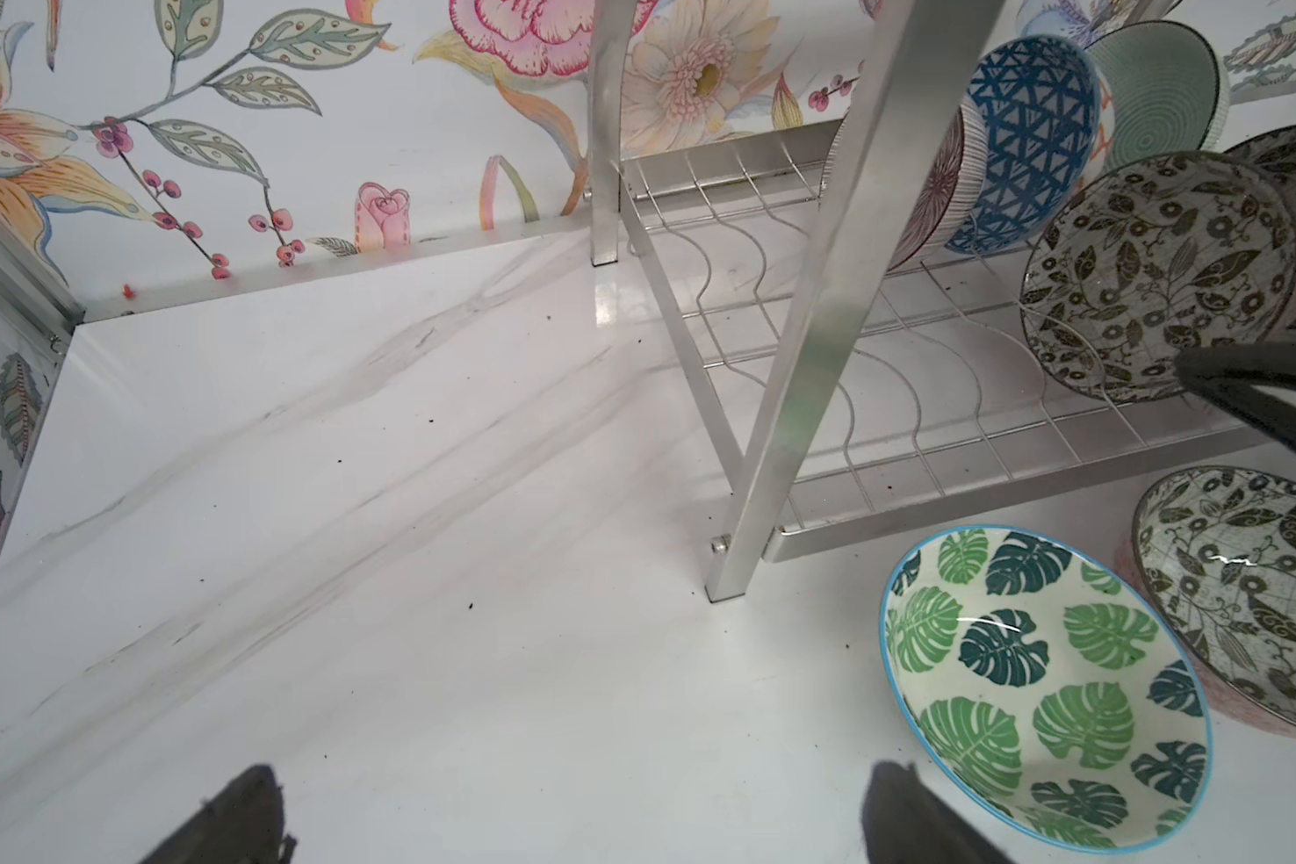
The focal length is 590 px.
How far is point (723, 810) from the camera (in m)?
0.27
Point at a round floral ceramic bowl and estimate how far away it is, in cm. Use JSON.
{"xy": [1048, 691], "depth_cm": 27.9}
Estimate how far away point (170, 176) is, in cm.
44.1
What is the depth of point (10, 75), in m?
0.38
